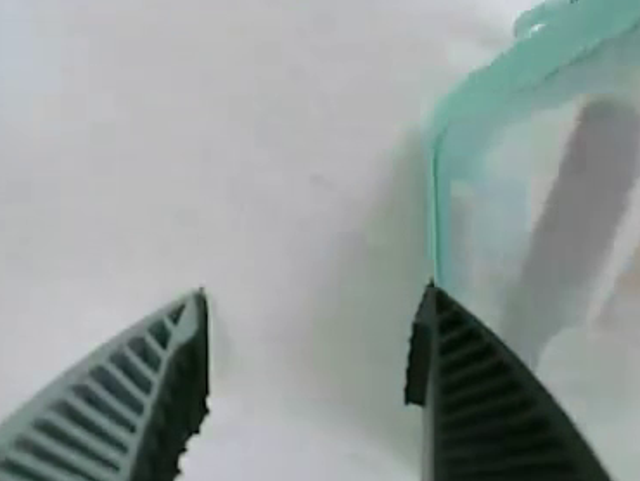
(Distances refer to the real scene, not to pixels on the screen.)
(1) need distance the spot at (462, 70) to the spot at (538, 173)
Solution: 0.036 metres.
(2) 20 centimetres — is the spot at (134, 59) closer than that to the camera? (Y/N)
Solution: N.
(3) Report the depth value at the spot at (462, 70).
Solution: 0.229 metres.
